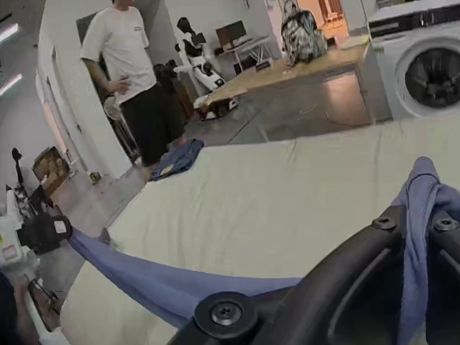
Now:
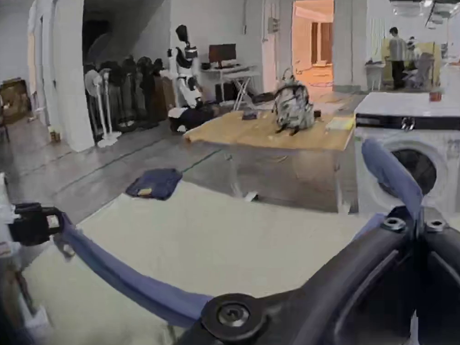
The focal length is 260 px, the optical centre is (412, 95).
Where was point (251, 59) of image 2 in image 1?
[262, 29]
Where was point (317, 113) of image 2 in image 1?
[331, 40]
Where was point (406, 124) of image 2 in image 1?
[425, 20]
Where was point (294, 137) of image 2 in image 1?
[309, 65]
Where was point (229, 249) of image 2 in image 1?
[251, 194]
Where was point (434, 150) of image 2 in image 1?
out of view
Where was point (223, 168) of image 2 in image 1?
[256, 136]
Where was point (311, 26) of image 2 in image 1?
out of view
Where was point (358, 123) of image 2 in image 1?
[374, 33]
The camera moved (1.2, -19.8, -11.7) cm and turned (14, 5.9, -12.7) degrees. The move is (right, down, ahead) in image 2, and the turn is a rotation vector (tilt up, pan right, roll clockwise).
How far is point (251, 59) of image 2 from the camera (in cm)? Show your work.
Same point in image 1: (262, 29)
Lens distortion: too large to triangulate
Depth by eye ≈ 532.2 cm
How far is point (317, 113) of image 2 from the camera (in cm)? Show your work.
Same point in image 1: (331, 40)
Lens distortion: too large to triangulate
Depth by eye ≈ 158.0 cm
